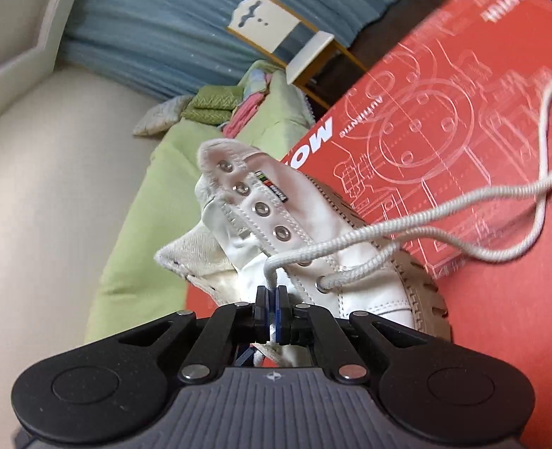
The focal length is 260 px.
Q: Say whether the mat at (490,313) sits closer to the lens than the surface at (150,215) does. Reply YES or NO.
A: YES
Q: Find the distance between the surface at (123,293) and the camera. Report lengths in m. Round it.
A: 0.92 m
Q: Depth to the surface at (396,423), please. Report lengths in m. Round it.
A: 0.04 m
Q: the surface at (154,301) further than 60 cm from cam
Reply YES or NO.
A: YES
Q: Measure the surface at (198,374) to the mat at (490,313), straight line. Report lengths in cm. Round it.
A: 15 cm
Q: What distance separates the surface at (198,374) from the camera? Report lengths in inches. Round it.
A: 2 in
